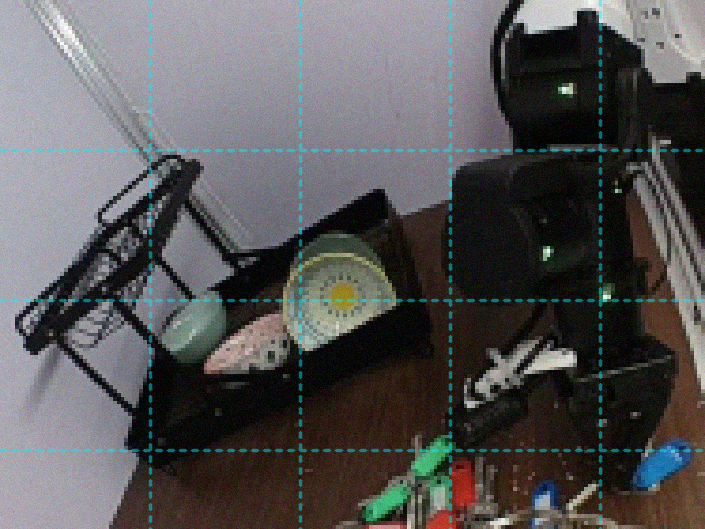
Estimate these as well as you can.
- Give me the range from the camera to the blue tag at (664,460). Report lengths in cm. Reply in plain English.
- I'd estimate 29.4 centimetres.
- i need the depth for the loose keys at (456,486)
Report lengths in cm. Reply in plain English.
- That's 37.8 centimetres.
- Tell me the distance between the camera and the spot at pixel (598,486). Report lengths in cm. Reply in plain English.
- Maybe 31.3 centimetres.
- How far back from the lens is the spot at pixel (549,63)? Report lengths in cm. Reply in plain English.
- The camera is 25.3 centimetres from the spot at pixel (549,63).
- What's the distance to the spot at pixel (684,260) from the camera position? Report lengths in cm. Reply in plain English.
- Roughly 41.7 centimetres from the viewpoint.
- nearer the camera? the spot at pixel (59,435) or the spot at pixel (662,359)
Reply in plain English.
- Should be the spot at pixel (662,359).
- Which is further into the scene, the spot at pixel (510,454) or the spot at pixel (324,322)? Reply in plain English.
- The spot at pixel (324,322) is further away.
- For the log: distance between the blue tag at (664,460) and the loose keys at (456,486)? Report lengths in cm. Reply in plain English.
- Just about 16.3 centimetres.
